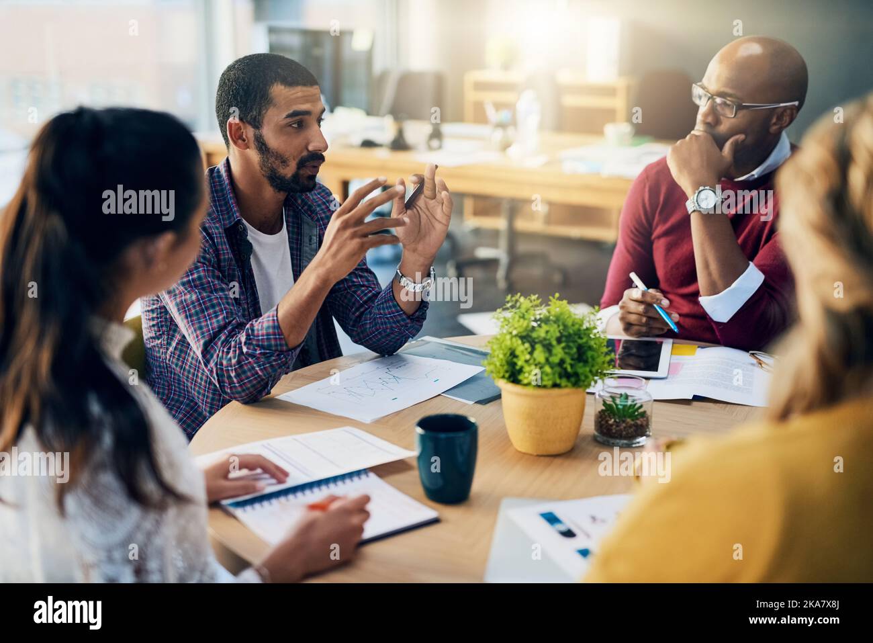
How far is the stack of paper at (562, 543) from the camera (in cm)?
101.0
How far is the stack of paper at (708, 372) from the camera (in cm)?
149.9
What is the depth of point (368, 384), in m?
1.49
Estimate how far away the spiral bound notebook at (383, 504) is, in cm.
106.8
